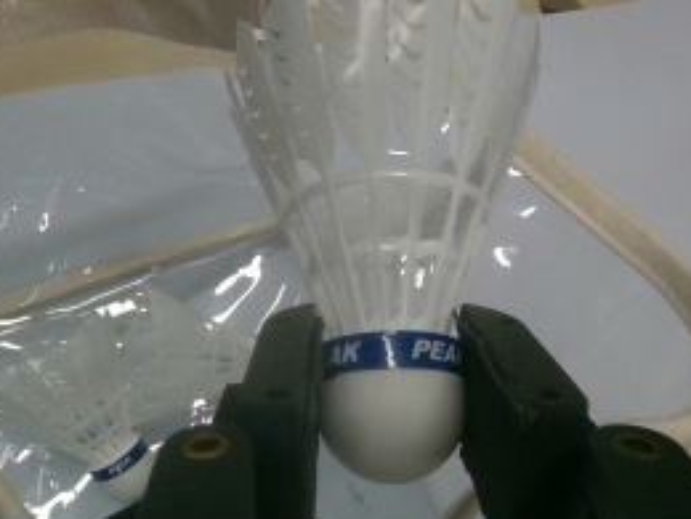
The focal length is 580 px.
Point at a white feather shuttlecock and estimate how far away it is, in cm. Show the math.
Pixel: (147, 357)
Endpoints: (61, 448), (161, 297)
Size in pixels = sqrt((161 - 61)**2 + (448 - 297)**2) = 181 px
Physical size ~ 8.5 cm
Distance = focal length * physical size / size in pixels = 580 * 8.5 / 181 = 27.2 cm
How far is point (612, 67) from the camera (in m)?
0.462
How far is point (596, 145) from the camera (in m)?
0.425
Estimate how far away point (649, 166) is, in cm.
43.1
